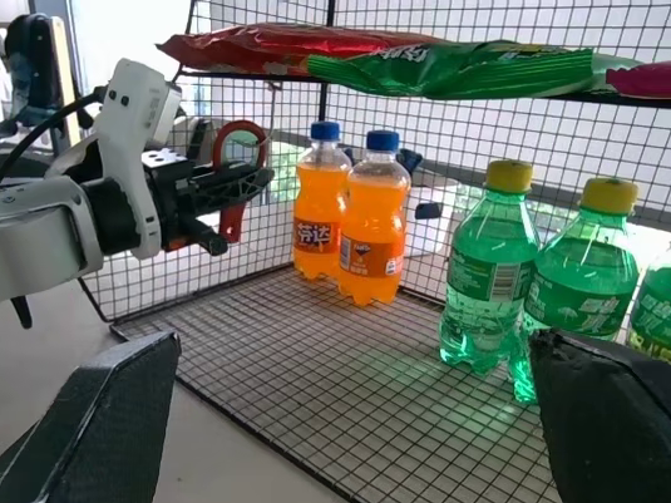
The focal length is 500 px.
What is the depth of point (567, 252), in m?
0.298
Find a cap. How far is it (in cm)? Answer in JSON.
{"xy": [507, 176], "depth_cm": 31.9}
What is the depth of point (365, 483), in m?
0.272
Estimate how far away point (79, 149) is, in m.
0.320
